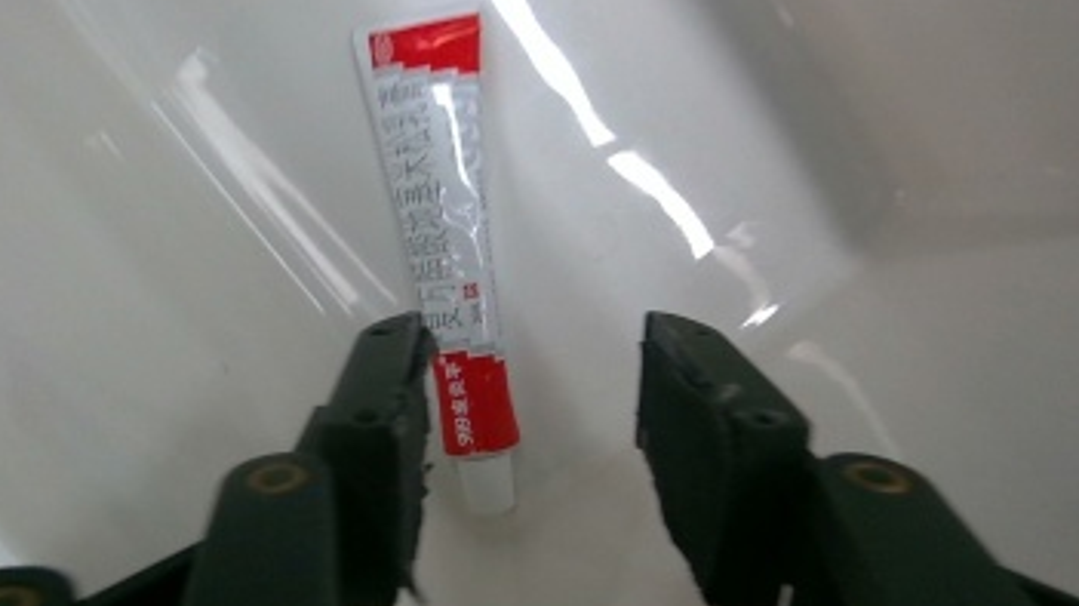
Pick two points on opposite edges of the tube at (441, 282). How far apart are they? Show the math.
True size ≈ 12.4 cm
Edge pixels: (418, 22), (459, 478)
Size in pixels = √((459 − 418)² + (478 − 22)²) = 458 px
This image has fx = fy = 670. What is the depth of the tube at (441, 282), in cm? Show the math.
Distance from the camera = focal length × true size / size in pixels = 670 × 12.4 / 458 = 18.1 cm
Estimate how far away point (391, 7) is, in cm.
17.9
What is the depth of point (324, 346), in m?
0.193
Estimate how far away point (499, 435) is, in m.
0.185
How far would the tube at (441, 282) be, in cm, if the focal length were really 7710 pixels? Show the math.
Distance from the camera = focal length × true size / size in pixels = 7710 × 12.4 / 458 = 208.7 cm
